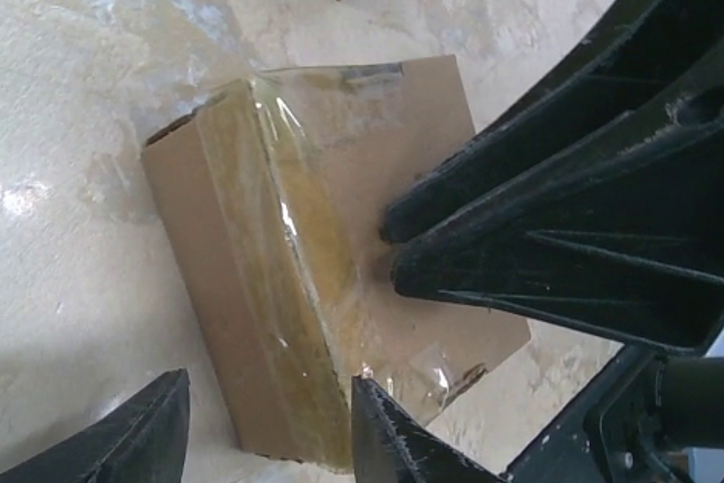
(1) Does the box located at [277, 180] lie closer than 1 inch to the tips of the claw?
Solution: Nope
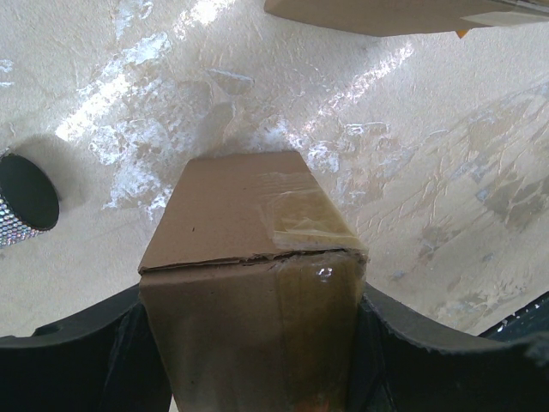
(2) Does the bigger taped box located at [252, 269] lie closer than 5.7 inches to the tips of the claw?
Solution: Yep
